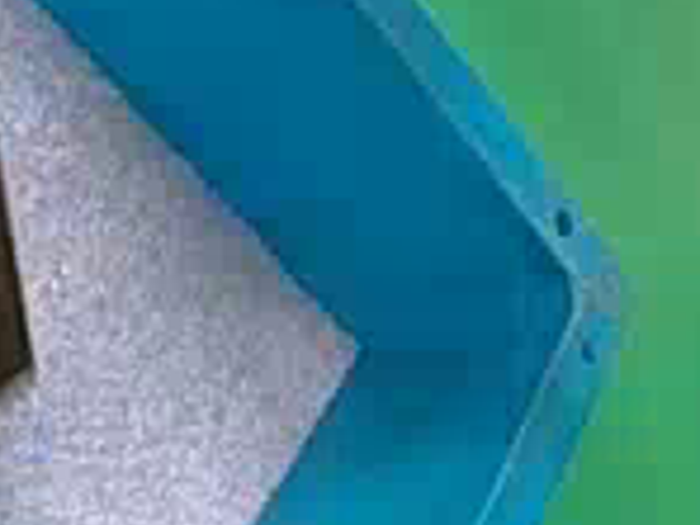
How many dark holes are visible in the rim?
There are two dark holes in the rim.

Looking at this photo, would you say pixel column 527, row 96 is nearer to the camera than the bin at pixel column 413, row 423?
No

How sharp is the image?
Blurry, low resolution and blocky.

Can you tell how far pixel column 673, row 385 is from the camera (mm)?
482 mm

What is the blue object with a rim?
It looks like a blue bin or tray with raised walls and a flat rim.

